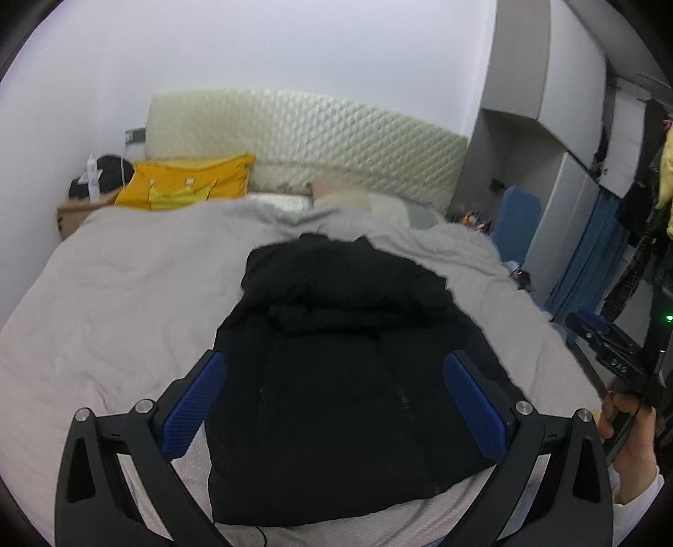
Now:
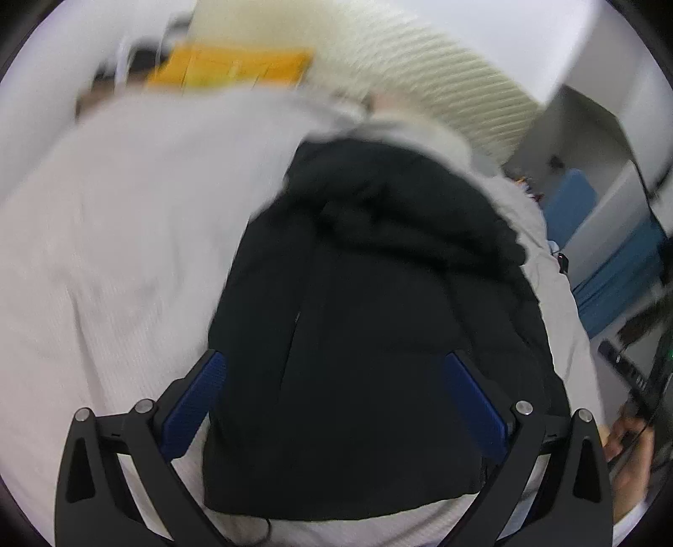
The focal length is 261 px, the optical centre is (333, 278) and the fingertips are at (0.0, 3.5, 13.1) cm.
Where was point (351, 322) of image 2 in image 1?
[297, 389]
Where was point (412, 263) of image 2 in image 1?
[342, 335]
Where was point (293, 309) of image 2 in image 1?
[256, 387]
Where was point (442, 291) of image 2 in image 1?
[374, 350]
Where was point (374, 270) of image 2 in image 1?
[311, 348]
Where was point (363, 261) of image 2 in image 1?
[302, 343]
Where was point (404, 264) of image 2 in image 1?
[336, 338]
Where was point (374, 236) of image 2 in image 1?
[308, 324]
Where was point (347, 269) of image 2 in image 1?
[291, 351]
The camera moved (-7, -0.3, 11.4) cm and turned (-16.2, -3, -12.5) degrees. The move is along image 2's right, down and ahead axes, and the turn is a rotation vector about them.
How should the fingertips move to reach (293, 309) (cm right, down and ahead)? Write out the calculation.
Match in image 1: (256, 387)
Lens distortion: too large to triangulate
Depth by eye ≈ 23.8 cm
Right of the camera = (x − centre x) × depth / focal length = (293 − 333) × 23.8 / 261 = -3.6 cm
Down from the camera = (y − centre y) × depth / focal length = (309 − 278) × 23.8 / 261 = 2.8 cm
From the fingertips = (right, down, depth) − fingertips = (-3.6, 2.8, 23.8) − (0.0, 3.5, 13.1) = (-3.6, -0.7, 10.7) cm
Is that point where the fingertips would close? no
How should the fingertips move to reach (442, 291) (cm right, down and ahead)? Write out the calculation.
Match in image 1: (374, 350)
Lens distortion: too large to triangulate
Depth by eye ≈ 30.9 cm
Right of the camera ≈ 13.8 cm
Down from the camera ≈ 1.7 cm
From the fingertips = (right, down, depth) − fingertips = (13.8, 1.7, 30.9) − (0.0, 3.5, 13.1) = (13.8, -1.8, 17.8) cm
Is that point where the fingertips would close? no
